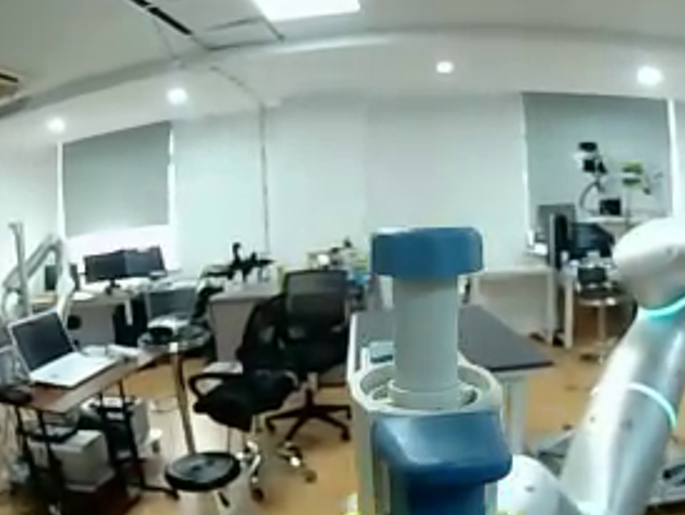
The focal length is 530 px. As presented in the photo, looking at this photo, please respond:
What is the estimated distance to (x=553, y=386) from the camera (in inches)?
140.43

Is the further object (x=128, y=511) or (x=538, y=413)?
(x=538, y=413)

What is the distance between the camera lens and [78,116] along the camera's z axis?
463.6 cm

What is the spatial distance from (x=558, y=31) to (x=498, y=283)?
2491 mm

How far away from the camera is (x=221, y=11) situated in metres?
3.026

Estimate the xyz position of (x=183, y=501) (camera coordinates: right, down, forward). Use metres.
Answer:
(-0.815, 1.156, 2.328)

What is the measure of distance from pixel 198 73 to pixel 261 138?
1.417 metres

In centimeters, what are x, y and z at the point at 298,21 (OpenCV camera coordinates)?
(-33.7, -159.9, 334.5)

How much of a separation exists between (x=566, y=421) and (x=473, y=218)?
2.598 meters

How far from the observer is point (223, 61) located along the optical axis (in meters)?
3.738

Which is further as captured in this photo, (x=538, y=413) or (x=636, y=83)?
(x=636, y=83)

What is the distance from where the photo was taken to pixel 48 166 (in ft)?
19.049

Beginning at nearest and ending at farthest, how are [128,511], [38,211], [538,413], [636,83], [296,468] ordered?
[128,511]
[296,468]
[538,413]
[636,83]
[38,211]

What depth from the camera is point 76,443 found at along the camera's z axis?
92.27 inches

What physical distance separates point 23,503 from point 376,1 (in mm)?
3512

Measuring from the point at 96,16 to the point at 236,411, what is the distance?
2427 millimetres

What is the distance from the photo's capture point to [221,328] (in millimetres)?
3991

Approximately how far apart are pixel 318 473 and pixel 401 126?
3595mm

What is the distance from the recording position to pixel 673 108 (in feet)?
15.700

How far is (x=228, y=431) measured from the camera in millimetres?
3154

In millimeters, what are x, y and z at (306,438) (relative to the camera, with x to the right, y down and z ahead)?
(-231, 1055, 2994)

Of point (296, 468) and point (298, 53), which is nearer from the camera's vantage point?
point (296, 468)

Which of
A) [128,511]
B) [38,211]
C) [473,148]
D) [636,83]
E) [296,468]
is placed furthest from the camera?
[38,211]
